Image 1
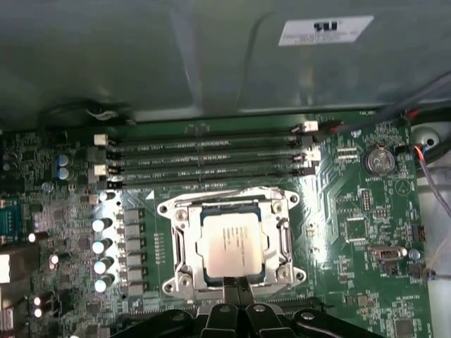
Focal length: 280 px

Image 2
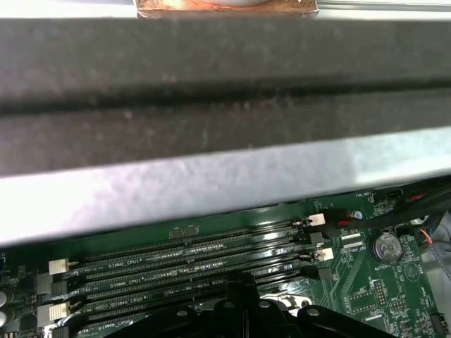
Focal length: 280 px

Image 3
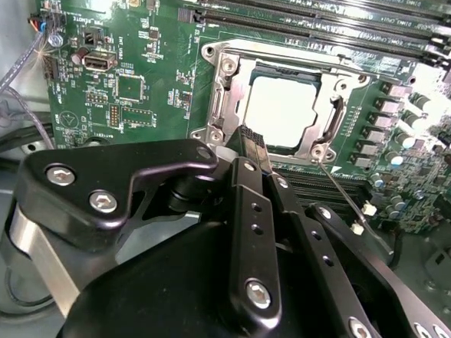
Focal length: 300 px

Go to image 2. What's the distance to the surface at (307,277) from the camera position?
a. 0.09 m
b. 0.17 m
b

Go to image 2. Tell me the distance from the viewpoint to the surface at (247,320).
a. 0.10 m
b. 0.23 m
a

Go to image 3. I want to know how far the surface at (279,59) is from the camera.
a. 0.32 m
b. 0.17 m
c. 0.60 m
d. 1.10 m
b

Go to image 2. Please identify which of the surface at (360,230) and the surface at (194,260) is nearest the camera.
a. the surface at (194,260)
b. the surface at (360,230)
a

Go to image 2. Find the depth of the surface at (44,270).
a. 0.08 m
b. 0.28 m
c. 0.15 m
c

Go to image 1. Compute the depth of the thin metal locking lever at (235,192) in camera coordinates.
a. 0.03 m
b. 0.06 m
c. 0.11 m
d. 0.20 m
d

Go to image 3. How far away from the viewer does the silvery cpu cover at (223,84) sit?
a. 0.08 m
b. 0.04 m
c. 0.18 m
c

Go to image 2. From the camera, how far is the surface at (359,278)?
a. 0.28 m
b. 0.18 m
b

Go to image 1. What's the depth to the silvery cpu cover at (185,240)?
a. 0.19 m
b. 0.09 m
a

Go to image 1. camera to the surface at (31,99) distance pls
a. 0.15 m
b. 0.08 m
a

